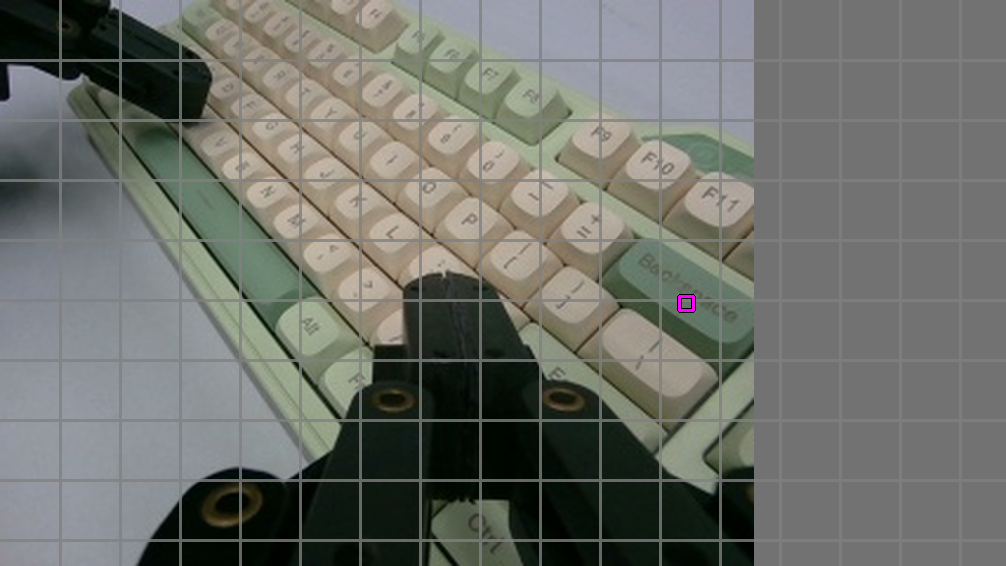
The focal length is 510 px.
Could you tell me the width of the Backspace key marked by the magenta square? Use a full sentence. To fit around the Backspace key marked by the magenta square, the fingers should spread 1.8 cm.
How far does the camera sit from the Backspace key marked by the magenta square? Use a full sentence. The distance between the camera and the Backspace key marked by the magenta square comes out to 12.3 cm.
